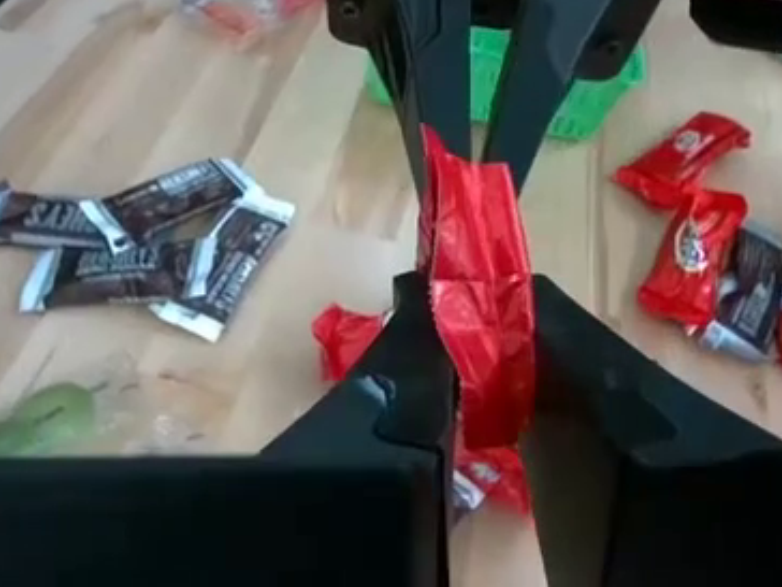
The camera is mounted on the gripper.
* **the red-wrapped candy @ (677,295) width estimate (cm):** 3
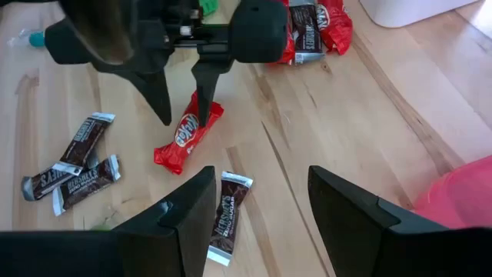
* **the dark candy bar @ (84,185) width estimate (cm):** 2
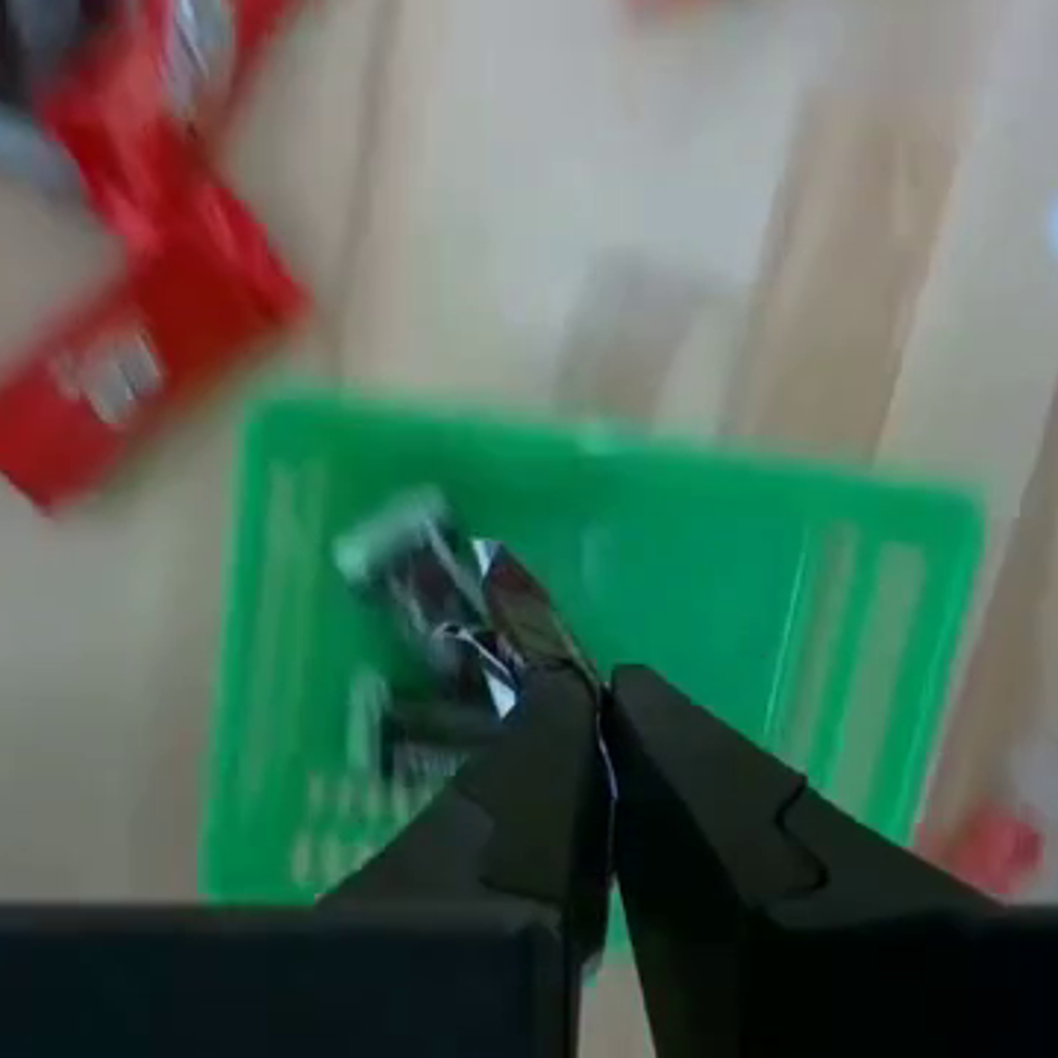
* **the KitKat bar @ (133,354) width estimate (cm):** 3
